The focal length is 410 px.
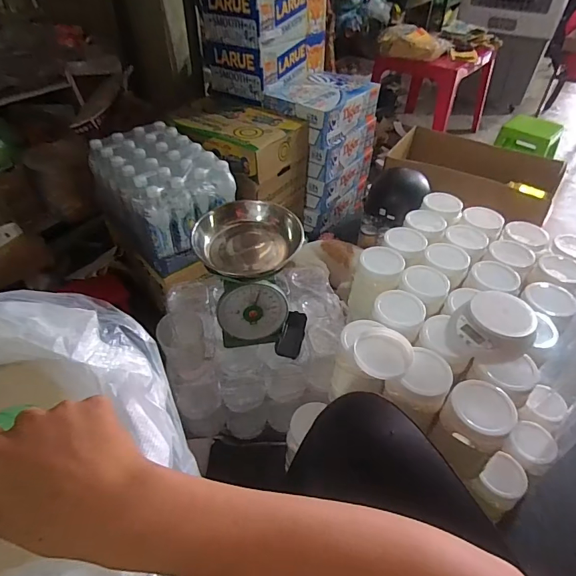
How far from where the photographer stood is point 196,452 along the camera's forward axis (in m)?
0.94

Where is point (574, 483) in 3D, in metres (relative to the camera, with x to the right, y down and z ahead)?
(0.645, 0.439, 0.913)

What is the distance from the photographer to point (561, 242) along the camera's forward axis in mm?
881

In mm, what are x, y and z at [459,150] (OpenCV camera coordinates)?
(836, -670, 1983)

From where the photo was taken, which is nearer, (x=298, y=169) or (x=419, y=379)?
(x=419, y=379)

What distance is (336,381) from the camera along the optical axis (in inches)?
28.99

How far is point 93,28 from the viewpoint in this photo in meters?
1.64

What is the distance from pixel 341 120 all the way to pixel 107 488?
1321 mm

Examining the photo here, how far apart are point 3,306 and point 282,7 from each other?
1297 mm

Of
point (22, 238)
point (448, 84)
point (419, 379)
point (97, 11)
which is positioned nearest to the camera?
point (419, 379)

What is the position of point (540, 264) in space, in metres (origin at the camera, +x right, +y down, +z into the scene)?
(0.526, -0.048, 0.846)

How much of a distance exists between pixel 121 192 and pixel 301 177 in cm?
61.5

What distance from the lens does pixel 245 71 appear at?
1.36 m

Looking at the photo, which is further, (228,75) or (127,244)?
(228,75)

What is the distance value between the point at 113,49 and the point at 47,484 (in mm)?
1985

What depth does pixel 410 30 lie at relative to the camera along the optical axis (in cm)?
215.0

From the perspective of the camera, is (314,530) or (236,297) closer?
(314,530)

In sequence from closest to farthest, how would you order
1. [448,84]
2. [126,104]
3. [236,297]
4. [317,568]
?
[317,568], [236,297], [126,104], [448,84]

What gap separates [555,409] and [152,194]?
1005mm

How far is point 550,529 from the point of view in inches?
34.05

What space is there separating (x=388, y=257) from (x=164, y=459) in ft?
1.98

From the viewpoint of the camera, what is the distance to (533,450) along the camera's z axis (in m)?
0.82

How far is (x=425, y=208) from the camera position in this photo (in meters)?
1.01
